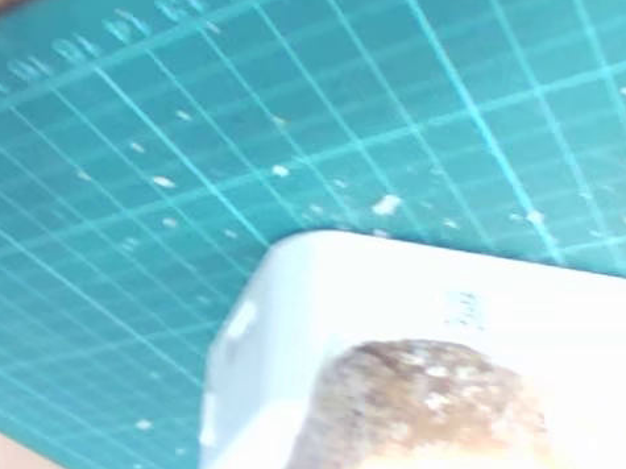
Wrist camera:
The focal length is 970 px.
What depth does the camera see the white-looking block at (330,308) at?
1: 27.0 centimetres
2: 13.6 centimetres
3: 53.8 centimetres
-> 1
So is pixel (121,178) further from the camera than 58 centimetres, would you say?
1: No
2: Yes
-> 1
What's the z-distance of pixel (359,199) from the camera?
1: 27.0 centimetres
2: 12.9 centimetres
3: 56.6 centimetres
4: 118.8 centimetres
-> 1
